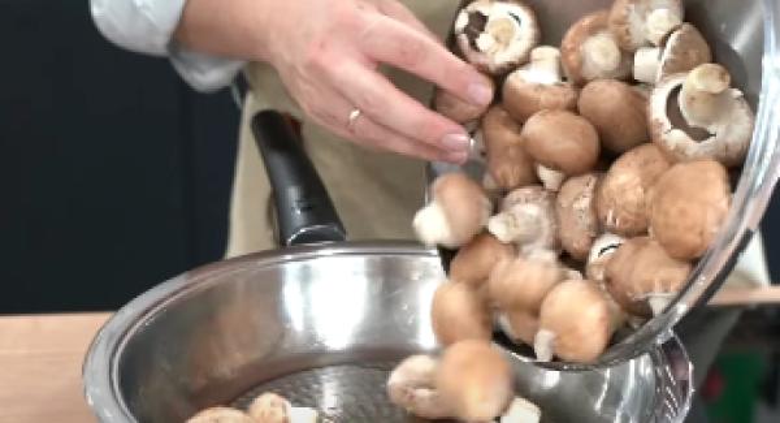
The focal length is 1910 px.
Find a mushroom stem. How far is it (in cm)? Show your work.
Location: (705, 94)
Edge pixels: (694, 124), (715, 64)
Span in the image = sqrt((715 - 694)**2 + (124 - 64)**2) = 64 px
Actual span ~ 2.9 cm
Depth = focal length * actual span / span in the image = 1910 * 2.9 / 64 = 86.5 cm
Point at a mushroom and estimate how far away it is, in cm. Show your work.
Location: (701, 116)
Edge pixels: (653, 91), (749, 142)
Span in the image = sqrt((749 - 653)**2 + (142 - 91)**2) = 109 px
Actual span ~ 5.0 cm
Depth = focal length * actual span / span in the image = 1910 * 5.0 / 109 = 87.6 cm
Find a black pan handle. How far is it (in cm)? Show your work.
Location: (294, 185)
Edge pixels: (264, 111), (319, 242)
Span in the image = sqrt((319 - 264)**2 + (242 - 111)**2) = 142 px
Actual span ~ 8.4 cm
Depth = focal length * actual span / span in the image = 1910 * 8.4 / 142 = 113.0 cm
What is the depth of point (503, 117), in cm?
99.5
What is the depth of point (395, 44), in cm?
100.2
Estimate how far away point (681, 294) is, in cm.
87.1
